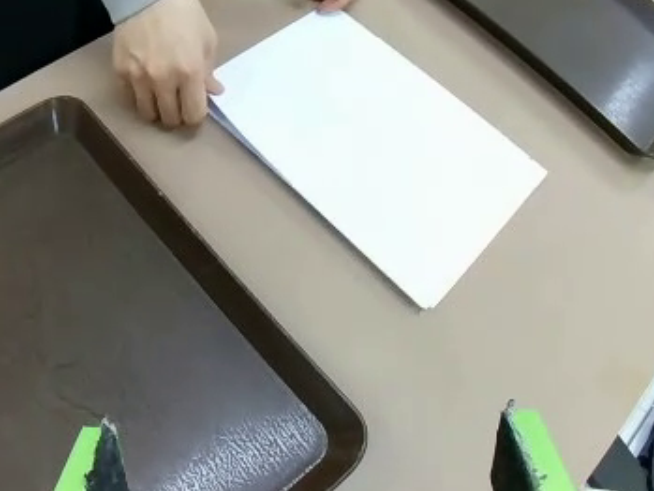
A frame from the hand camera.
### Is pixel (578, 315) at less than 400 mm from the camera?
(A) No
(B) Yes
A

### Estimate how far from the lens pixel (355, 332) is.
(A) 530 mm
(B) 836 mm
A

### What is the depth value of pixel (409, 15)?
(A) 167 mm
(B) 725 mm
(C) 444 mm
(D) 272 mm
B

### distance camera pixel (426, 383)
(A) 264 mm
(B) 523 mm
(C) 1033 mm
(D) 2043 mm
B

